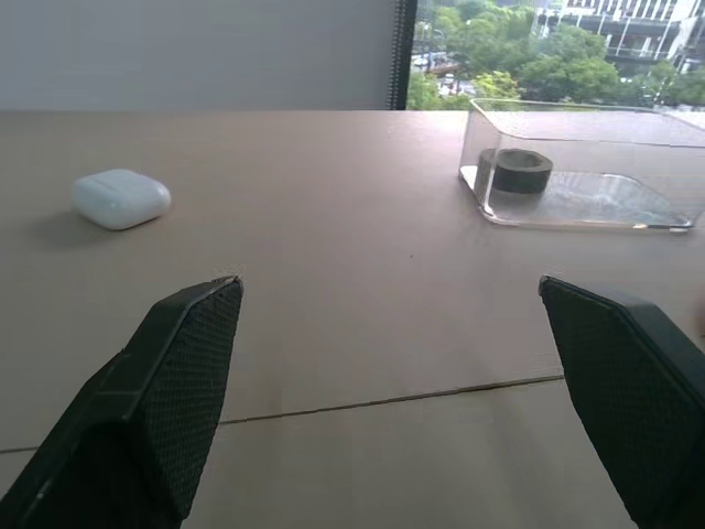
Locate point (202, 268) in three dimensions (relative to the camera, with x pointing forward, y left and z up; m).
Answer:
(0.223, 0.077, -0.001)

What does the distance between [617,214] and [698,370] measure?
0.940 ft

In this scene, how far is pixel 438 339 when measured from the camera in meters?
0.184

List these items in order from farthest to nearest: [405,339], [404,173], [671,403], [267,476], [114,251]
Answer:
[404,173], [114,251], [405,339], [267,476], [671,403]

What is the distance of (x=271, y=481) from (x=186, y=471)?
64 millimetres

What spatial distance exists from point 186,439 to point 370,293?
5.75 inches

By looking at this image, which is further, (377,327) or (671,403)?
(377,327)

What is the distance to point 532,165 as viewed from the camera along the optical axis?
0.289 metres

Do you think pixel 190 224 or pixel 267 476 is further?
pixel 190 224

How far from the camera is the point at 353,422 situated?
0.483 feet

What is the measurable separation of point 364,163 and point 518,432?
0.270 metres

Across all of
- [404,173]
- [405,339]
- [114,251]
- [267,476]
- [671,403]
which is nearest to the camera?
[671,403]

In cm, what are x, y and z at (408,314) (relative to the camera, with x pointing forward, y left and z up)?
(19.7, -2.5, -2.2)

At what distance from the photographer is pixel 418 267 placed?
0.766 feet

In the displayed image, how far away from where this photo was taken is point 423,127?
18.82 inches

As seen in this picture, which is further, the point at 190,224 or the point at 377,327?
the point at 190,224

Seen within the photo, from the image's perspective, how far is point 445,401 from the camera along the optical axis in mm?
157

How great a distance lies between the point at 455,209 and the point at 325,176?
0.342 ft

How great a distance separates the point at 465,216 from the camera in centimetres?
29.1

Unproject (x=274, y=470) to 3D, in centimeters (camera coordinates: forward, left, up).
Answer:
(12.9, 2.3, -6.1)

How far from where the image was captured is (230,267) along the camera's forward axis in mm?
225

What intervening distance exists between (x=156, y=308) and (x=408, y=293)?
149 mm

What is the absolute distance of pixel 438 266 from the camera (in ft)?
0.771
